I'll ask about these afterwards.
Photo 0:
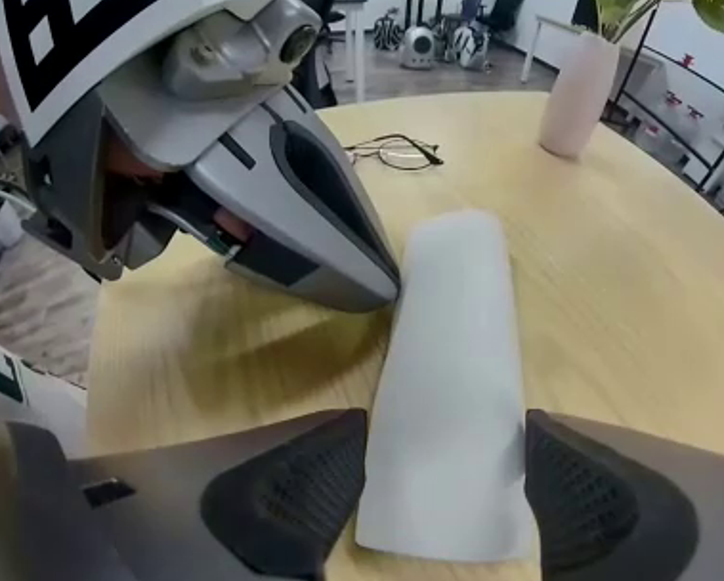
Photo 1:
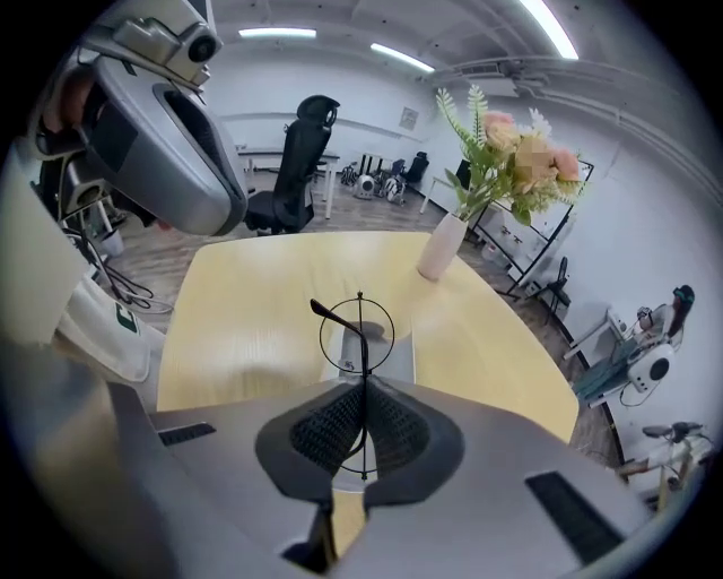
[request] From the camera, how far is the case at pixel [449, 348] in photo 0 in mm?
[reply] 132 mm
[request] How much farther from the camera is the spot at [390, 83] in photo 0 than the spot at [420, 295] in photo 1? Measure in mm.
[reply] 2090 mm
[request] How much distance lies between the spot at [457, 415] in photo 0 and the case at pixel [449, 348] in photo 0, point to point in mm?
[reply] 38 mm
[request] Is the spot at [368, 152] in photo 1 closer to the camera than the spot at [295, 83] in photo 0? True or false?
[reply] False
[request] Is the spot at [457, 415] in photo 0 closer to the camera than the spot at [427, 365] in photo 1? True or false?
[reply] True
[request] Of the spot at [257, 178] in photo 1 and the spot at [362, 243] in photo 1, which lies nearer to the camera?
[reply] The spot at [362, 243] in photo 1
